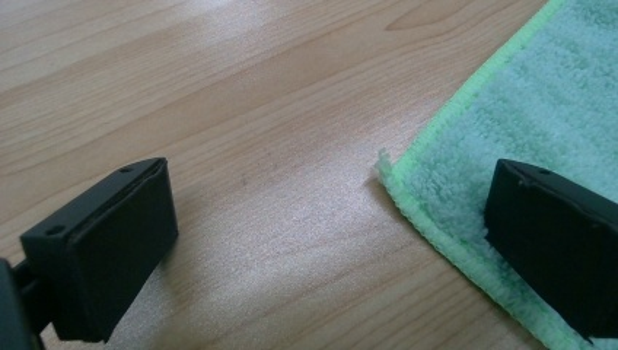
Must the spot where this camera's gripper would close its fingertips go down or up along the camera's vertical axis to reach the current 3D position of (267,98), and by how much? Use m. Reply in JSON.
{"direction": "up", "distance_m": 0.023}

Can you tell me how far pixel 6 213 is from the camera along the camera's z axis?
9.6 cm

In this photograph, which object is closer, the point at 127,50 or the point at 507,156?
the point at 507,156

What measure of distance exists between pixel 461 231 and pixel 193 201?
0.263 feet

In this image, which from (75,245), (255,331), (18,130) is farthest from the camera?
(18,130)

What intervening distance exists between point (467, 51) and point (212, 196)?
0.367ft

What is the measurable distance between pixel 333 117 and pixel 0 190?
109 millimetres

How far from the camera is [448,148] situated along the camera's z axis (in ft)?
0.312

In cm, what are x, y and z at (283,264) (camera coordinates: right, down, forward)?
(-0.7, 2.6, 9.2)

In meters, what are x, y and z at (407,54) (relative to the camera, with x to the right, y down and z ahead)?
(0.039, -0.047, 0.124)

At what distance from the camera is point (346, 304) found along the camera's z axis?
0.088 metres

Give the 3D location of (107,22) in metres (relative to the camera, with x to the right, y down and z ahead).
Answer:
(-0.082, -0.062, 0.127)

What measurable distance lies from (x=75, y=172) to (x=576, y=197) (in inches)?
5.35

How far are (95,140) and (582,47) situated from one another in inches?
7.27

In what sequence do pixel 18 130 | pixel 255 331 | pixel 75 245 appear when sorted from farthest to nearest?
pixel 18 130
pixel 255 331
pixel 75 245

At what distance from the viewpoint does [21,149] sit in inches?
4.12

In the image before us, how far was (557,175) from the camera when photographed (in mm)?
74

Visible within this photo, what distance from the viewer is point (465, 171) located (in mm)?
92

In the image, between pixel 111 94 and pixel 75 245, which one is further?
pixel 111 94

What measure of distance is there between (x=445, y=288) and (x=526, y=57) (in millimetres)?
96

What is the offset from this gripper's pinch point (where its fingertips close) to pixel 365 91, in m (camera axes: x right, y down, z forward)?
(0.016, -0.026, 0.009)

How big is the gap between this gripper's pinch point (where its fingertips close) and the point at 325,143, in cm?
0.6

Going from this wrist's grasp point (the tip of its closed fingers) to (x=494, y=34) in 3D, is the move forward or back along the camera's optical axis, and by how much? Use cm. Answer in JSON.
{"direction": "forward", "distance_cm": 2.2}

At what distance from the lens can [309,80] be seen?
0.118 meters

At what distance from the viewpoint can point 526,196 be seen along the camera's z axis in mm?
73

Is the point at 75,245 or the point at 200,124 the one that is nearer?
the point at 75,245

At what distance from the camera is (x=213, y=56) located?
0.122 metres
